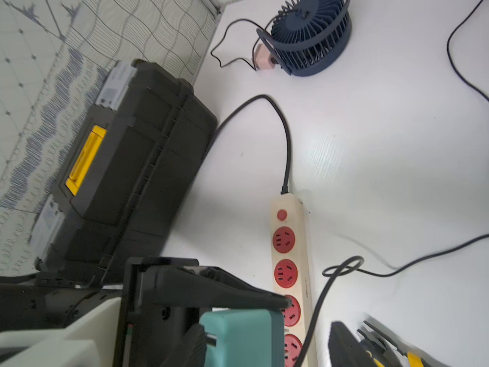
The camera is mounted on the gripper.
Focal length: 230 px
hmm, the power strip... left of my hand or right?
right
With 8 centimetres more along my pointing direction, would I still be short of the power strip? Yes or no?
Yes.
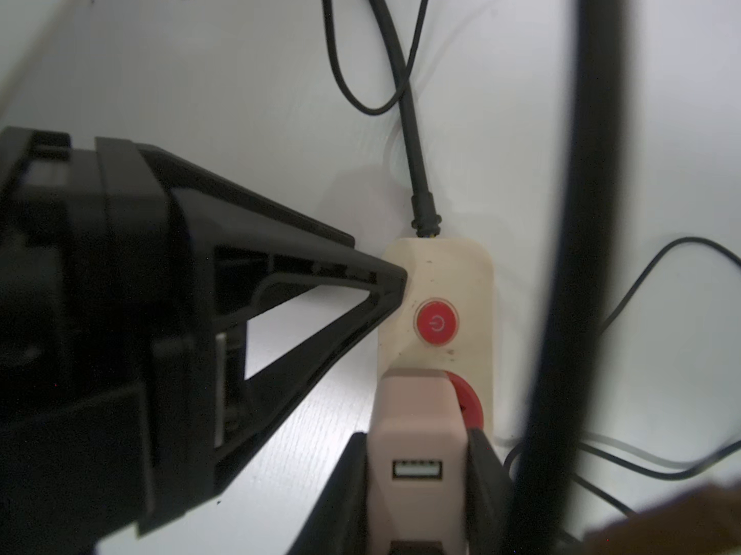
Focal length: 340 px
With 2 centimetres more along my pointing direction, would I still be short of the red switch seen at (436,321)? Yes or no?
Yes.
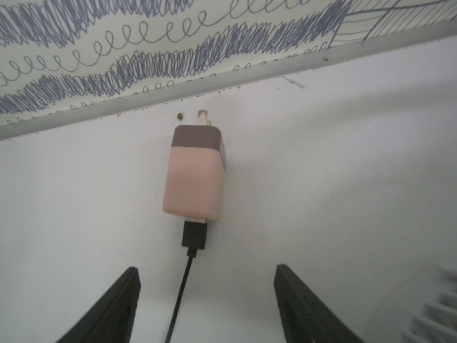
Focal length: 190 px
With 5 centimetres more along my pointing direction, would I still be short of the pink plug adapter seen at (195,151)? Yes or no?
No.
